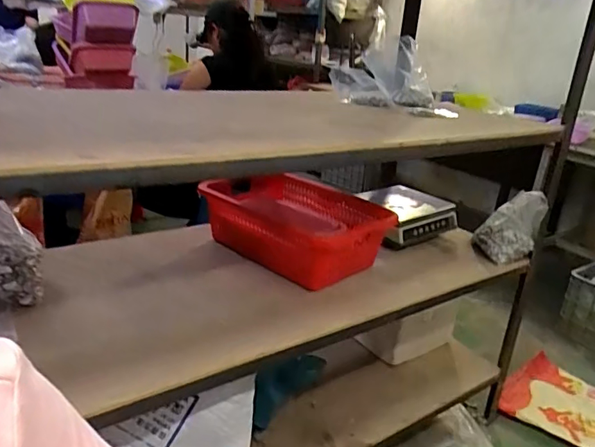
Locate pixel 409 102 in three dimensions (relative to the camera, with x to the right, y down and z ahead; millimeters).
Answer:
(325, -349, 1451)

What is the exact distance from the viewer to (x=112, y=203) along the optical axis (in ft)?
6.88

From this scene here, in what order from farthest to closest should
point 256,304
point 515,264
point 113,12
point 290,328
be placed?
point 113,12 > point 515,264 > point 256,304 > point 290,328

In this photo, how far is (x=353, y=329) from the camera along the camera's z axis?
1042 millimetres

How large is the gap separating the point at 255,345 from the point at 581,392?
143.2cm

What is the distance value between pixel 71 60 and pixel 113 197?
27.16 inches

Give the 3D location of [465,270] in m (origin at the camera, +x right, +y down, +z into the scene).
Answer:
(0.447, 0.124, 1.333)

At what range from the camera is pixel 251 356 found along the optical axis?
894mm

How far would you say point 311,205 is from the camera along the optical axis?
1491 millimetres

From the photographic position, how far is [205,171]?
0.71m

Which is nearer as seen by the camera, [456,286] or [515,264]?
[456,286]

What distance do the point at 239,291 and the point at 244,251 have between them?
0.679 feet

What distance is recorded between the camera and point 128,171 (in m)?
0.68

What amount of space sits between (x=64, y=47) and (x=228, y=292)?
5.661 feet

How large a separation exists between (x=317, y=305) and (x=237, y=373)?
247 mm

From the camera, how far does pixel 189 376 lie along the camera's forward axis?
0.86m

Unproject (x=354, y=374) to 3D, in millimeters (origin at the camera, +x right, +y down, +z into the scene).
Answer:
(173, 457, 1523)

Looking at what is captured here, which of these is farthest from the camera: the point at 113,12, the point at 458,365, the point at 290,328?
the point at 113,12

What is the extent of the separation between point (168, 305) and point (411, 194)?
85.4 centimetres

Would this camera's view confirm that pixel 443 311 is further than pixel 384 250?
Yes

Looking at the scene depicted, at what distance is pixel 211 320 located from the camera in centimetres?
102.0

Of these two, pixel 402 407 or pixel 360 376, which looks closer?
pixel 402 407

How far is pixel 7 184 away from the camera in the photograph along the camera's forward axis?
1.978ft
